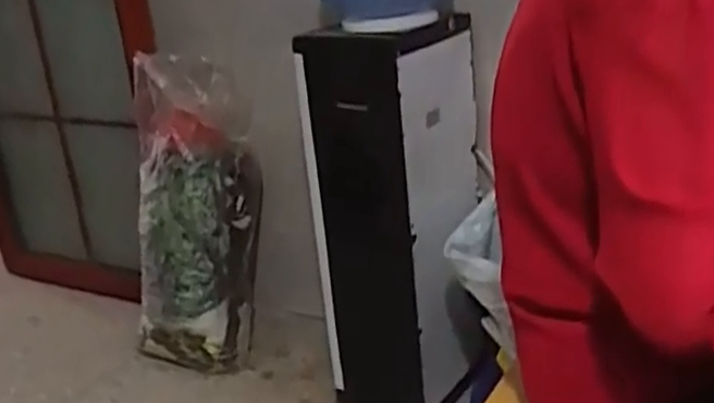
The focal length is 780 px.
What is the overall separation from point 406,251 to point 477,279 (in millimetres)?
248

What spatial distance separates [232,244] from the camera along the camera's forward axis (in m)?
1.749

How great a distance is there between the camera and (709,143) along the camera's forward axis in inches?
29.00

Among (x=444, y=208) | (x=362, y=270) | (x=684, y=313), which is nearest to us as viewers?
(x=684, y=313)

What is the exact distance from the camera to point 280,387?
1.719 meters

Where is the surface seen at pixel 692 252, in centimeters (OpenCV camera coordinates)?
(24.5, 3.7, 56.7)

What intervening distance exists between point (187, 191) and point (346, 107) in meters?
0.506

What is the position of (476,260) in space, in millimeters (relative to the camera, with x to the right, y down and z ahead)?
(196, 98, 1283)

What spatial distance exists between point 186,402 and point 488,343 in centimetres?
74.2

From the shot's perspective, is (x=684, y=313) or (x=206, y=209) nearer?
(x=684, y=313)

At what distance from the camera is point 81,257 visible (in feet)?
6.868

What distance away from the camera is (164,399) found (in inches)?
70.85

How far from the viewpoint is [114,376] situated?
1.926m

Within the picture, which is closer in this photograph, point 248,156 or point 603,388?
point 603,388

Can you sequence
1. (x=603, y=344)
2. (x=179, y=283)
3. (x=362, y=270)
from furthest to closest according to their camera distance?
(x=179, y=283) → (x=362, y=270) → (x=603, y=344)

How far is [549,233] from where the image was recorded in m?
0.817

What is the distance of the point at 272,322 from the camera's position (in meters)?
2.000

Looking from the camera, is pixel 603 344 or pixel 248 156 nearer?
pixel 603 344

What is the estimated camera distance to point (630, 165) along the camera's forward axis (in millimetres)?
788

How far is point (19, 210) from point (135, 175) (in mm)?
567

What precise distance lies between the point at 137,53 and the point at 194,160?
0.264m

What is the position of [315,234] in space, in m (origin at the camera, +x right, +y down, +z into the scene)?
(-0.094, 0.075, 1.755)

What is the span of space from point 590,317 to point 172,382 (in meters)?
1.356
